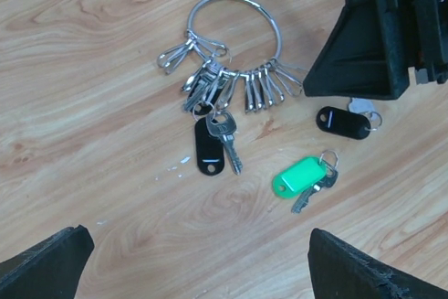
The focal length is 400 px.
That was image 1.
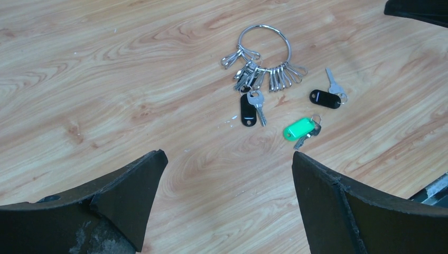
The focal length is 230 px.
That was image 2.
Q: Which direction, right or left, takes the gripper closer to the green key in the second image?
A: right
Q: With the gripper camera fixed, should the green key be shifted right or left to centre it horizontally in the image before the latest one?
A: left
